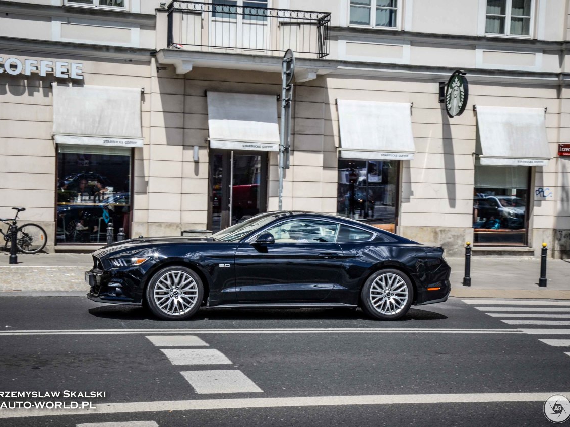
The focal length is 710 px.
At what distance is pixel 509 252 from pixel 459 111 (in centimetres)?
446

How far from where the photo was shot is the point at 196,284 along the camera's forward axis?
356 inches

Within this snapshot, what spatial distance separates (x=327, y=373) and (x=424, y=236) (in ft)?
41.5

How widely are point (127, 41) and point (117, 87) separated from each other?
1.13 m

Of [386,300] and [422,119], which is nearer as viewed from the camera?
[386,300]

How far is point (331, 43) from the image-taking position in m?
18.0

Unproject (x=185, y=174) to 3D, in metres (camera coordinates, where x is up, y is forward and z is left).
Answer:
(0.95, 17.30, 2.42)

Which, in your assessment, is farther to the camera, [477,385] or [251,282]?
[251,282]

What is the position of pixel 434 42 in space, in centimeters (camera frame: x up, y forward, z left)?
(452, 1862, -394)

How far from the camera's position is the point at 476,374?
6.90 metres

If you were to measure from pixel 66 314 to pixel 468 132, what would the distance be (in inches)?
504

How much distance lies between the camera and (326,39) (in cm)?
1755

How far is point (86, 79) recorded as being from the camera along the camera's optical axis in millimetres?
16632

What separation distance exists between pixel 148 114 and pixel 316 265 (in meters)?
9.08

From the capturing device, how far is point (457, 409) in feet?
18.8

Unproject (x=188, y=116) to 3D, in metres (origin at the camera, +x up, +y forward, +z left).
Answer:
(2.37, 17.29, 2.35)

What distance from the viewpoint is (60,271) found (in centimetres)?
1349

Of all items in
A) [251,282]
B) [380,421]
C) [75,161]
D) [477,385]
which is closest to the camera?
[380,421]

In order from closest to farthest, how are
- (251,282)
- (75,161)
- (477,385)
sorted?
(477,385) < (251,282) < (75,161)

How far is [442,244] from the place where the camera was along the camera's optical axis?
18909 millimetres

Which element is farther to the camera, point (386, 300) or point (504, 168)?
point (504, 168)

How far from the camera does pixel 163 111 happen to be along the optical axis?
17060 millimetres

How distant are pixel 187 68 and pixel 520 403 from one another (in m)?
12.5
